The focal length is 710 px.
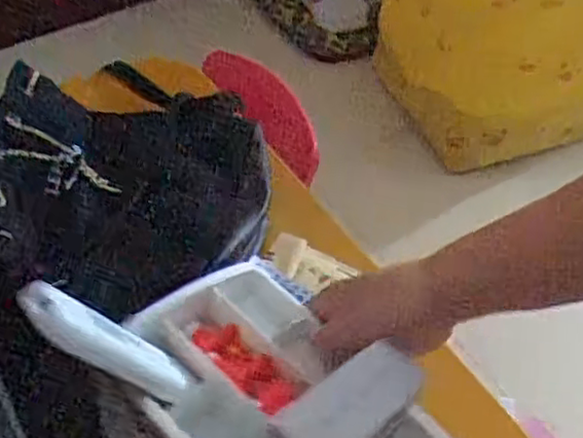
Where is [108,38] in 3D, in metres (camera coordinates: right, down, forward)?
(-0.466, -0.459, 1.856)

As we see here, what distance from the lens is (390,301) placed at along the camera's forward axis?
0.450 m

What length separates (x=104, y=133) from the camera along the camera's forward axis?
832 millimetres

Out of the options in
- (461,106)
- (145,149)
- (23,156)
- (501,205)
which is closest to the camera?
(23,156)

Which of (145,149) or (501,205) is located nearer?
(145,149)

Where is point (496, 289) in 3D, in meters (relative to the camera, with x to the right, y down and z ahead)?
(0.127, 0.044, 0.434)

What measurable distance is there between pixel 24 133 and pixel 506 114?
1059mm

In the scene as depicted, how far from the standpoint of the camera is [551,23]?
130.1 cm

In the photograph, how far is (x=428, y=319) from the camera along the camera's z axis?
449mm

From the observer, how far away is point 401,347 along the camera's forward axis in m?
0.457

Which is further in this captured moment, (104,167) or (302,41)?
(302,41)

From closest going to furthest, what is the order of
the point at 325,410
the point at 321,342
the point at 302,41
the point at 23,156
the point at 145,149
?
the point at 325,410 → the point at 321,342 → the point at 23,156 → the point at 145,149 → the point at 302,41

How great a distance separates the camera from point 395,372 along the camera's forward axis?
0.415 meters

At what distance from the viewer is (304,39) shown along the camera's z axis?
1873mm

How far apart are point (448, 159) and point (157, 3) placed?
2.990ft

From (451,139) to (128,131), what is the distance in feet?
2.922

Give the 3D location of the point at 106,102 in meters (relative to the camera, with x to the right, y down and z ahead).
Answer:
(-0.246, -0.155, 0.964)

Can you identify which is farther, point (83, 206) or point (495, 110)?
point (495, 110)

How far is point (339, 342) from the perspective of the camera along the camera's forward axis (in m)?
0.466

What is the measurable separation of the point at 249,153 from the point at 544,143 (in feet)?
3.243

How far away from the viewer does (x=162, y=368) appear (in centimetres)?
40.2

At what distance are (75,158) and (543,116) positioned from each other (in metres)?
1.092

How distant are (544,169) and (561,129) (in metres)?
0.130
